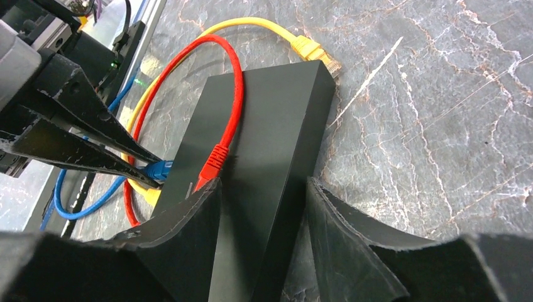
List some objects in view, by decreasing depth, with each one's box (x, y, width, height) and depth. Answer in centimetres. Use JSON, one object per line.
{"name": "yellow ethernet cable", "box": [126, 17, 215, 189], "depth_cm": 18.1}
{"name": "red ethernet cable", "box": [124, 35, 120, 191], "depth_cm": 15.5}
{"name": "black rectangular box", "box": [153, 61, 182, 241], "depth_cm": 14.9}

